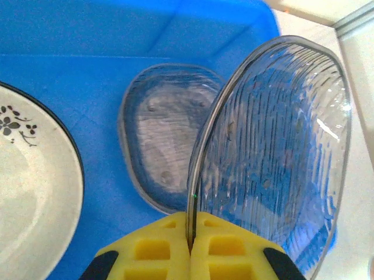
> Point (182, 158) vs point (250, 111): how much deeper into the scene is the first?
105 millimetres
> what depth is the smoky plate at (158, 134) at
227 millimetres
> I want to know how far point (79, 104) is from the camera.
204 millimetres
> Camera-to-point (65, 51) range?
199 millimetres
